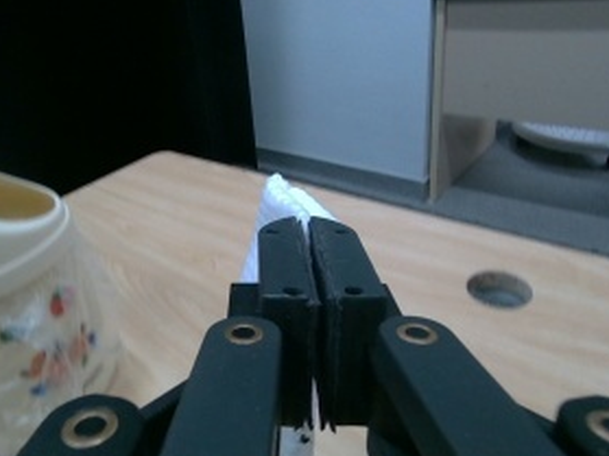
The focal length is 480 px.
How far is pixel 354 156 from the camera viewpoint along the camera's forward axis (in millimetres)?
1876

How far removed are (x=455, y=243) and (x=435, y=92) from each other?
1198mm

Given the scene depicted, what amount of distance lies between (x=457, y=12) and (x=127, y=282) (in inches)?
51.45

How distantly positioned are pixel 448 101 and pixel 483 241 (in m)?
1.19

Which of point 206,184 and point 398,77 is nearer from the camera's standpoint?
point 206,184

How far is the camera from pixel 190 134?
178.5cm

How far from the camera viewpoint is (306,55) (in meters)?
1.77

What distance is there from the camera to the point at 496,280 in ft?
1.39

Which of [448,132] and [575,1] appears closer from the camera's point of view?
[575,1]

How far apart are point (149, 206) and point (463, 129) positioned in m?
1.47

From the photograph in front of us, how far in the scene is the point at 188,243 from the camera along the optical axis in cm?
51.7

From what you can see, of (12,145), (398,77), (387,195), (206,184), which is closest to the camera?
(206,184)

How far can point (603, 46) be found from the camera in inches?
48.63

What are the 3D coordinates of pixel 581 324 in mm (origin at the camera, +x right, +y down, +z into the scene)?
(206, 72, 372)

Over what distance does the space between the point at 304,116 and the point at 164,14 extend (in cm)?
65.2

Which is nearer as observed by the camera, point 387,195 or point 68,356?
point 68,356

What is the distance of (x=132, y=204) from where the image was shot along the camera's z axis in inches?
24.22

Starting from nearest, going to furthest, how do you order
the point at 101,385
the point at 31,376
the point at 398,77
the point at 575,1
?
the point at 31,376
the point at 101,385
the point at 575,1
the point at 398,77

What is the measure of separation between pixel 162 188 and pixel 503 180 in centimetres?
153.1

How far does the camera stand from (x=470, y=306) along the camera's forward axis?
39.7 centimetres

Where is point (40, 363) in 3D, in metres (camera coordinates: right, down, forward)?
(-0.161, 0.082, 0.275)

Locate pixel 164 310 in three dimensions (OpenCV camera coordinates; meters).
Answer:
(-0.128, 0.076, 0.424)

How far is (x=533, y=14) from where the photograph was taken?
50.69 inches
